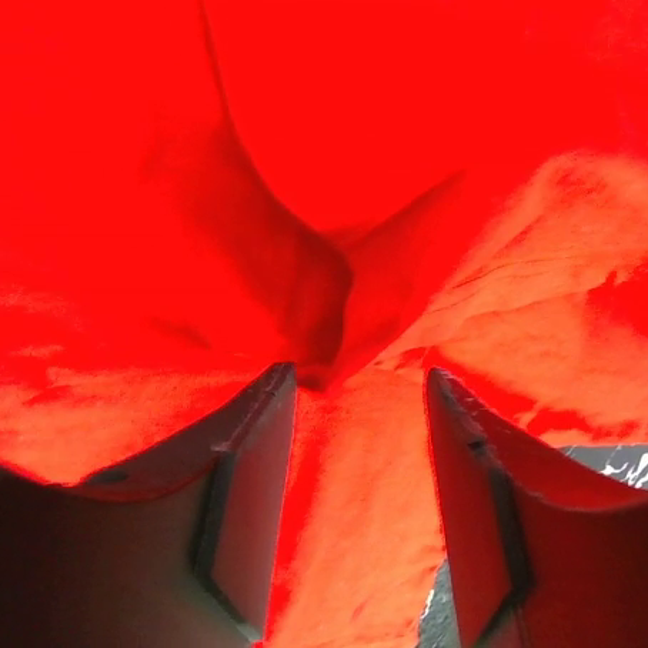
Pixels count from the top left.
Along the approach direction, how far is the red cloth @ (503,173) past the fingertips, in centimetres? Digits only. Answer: 5.3
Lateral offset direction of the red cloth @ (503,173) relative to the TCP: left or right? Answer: right
